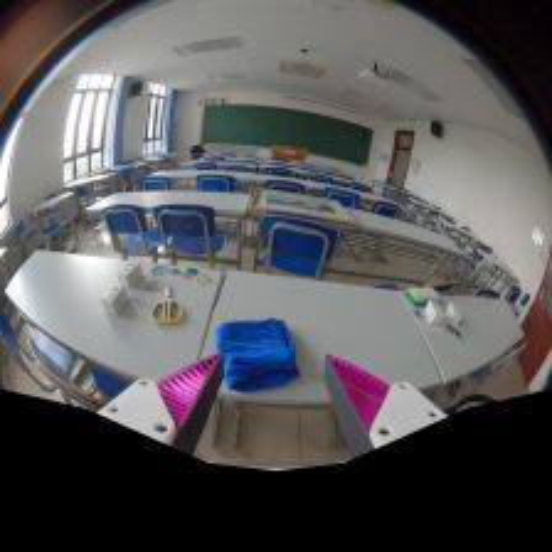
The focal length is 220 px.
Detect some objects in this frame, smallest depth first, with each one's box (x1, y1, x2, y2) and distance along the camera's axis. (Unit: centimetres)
blue towel: [214, 318, 301, 392]; 38.5 cm
white box: [101, 286, 128, 313]; 42.5 cm
yellow scissors: [153, 283, 185, 325]; 47.3 cm
white box: [118, 261, 143, 286]; 52.9 cm
blue chair: [264, 217, 338, 278]; 111.6 cm
blue chair: [153, 205, 224, 269]; 115.3 cm
blue chair: [101, 205, 163, 264]; 115.4 cm
framed picture: [251, 190, 355, 224]; 129.3 cm
blue chair: [140, 177, 172, 192]; 171.4 cm
blue chair: [264, 180, 306, 195]; 180.7 cm
blue chair: [197, 175, 237, 192]; 189.1 cm
blue chair: [323, 187, 360, 209]; 196.5 cm
blue chair: [372, 202, 402, 219]; 203.0 cm
orange wooden podium: [271, 145, 308, 160]; 511.4 cm
green chalkboard: [202, 106, 372, 165]; 579.9 cm

